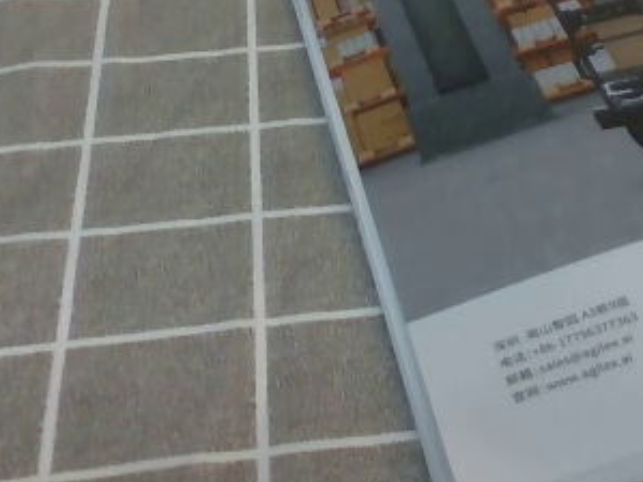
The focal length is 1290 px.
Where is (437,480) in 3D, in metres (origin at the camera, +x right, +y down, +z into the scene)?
(0.026, 0.052, 0.288)

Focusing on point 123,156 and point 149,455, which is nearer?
point 149,455

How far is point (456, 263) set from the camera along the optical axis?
32.8 cm

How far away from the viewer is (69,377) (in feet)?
1.046

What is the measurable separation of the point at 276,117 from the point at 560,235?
0.335ft

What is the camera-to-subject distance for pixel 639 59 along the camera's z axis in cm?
36.5

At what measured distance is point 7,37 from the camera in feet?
1.394

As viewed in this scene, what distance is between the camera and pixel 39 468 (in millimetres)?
301

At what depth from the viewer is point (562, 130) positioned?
351 millimetres

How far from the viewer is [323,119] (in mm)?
382

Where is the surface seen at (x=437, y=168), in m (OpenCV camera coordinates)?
(0.032, -0.020, 0.353)

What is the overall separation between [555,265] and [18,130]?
16.7 centimetres

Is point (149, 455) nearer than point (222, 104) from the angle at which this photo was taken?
Yes

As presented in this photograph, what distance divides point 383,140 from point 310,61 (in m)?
0.050

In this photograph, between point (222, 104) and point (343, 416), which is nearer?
point (343, 416)

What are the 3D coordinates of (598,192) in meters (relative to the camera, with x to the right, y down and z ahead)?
(0.072, -0.012, 0.331)

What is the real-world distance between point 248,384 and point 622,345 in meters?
0.088

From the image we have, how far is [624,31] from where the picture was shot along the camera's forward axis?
376mm

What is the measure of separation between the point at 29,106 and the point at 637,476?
8.44 inches

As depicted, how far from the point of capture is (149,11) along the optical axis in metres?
0.432

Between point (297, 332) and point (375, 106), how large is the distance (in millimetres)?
87
